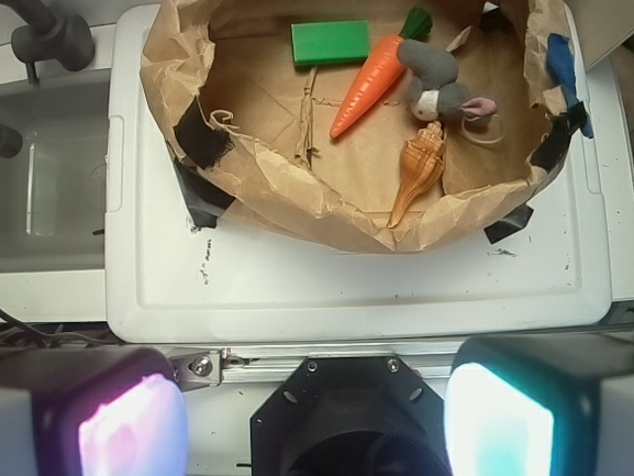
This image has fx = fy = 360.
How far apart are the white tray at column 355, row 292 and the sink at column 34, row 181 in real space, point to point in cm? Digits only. 32.1
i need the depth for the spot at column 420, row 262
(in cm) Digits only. 28.2
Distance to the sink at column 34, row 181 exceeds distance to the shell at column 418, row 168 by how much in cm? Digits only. 6.7
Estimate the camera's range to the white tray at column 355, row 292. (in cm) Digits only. 27.9
